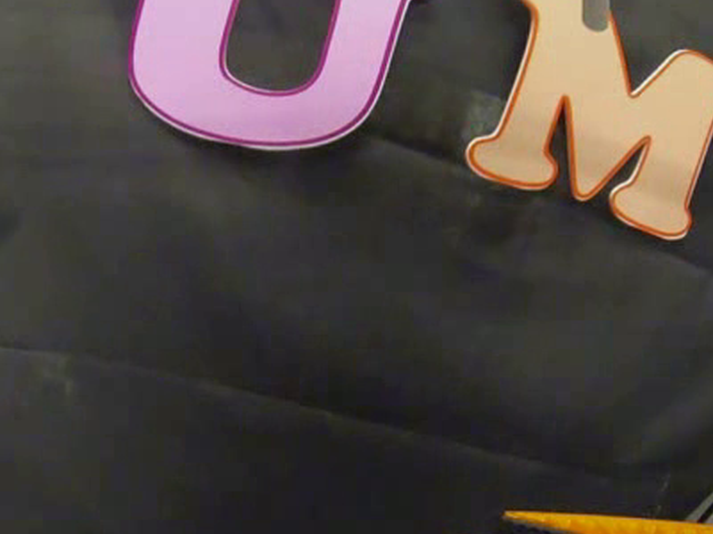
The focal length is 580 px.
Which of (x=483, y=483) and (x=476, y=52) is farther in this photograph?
(x=483, y=483)

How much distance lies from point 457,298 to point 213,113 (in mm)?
316

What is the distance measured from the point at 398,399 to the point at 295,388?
0.379 ft

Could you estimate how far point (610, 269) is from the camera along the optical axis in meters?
0.617

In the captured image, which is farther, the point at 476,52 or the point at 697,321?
the point at 697,321

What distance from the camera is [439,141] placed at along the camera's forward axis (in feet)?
1.808

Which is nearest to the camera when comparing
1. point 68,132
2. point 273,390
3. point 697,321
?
point 68,132

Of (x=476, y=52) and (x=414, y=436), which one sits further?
(x=414, y=436)

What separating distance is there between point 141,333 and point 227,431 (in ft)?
0.499

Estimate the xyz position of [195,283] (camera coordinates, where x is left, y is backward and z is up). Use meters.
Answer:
(0.152, -0.529, -0.016)

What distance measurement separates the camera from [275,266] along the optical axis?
543 mm

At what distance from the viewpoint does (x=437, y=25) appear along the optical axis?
52.9 centimetres

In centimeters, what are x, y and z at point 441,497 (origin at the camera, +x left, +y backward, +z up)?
(-11.6, -65.5, -31.9)

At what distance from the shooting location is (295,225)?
0.539 meters

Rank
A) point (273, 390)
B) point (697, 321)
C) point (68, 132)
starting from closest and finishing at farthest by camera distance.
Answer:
point (68, 132), point (273, 390), point (697, 321)

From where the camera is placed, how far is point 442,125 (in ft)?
1.800

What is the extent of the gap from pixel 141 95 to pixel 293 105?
14.0cm

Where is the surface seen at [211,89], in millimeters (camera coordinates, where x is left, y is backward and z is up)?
(125, -506, 196)

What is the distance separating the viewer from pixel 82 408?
1.709ft

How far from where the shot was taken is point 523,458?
0.668 m

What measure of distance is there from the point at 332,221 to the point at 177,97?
199 mm

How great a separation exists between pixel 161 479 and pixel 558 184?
1.860 feet

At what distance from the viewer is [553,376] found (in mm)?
640
